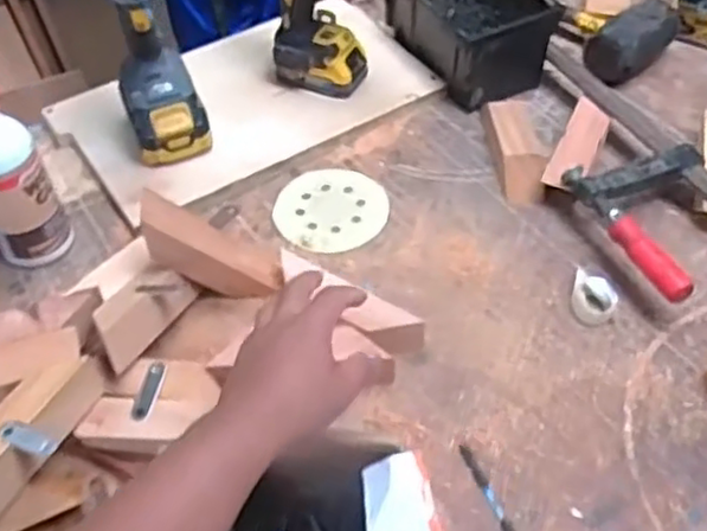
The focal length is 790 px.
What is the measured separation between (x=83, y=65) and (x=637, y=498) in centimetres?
173.1

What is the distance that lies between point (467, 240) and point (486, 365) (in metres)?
0.15

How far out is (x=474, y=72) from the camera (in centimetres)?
88.6

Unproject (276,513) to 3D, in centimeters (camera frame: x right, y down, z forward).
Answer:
(-5.9, 18.9, 59.8)

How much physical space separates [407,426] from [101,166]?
45.8 cm

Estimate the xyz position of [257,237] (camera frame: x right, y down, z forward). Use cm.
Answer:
(-10.1, -2.9, 82.6)

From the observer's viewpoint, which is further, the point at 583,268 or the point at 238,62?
the point at 238,62

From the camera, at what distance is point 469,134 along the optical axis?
91.1 centimetres

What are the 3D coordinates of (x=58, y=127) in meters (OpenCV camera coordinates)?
(-0.346, -0.162, 0.928)

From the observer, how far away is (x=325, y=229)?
2.698 ft

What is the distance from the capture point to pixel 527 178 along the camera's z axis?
0.83 meters

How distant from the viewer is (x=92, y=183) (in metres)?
0.88

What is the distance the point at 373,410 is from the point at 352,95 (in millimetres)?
425

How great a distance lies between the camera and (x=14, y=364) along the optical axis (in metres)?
0.63

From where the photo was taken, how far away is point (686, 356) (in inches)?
27.72

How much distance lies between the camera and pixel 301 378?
49.8cm

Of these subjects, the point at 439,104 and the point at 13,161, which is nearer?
the point at 13,161

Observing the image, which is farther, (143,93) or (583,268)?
(143,93)

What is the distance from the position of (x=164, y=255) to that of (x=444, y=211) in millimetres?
297

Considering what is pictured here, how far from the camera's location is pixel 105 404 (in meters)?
0.64

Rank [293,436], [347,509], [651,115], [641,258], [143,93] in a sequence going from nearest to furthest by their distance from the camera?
[293,436]
[347,509]
[641,258]
[143,93]
[651,115]

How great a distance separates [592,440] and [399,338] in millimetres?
186

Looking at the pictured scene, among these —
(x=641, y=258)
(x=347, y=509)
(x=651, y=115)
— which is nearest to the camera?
(x=347, y=509)
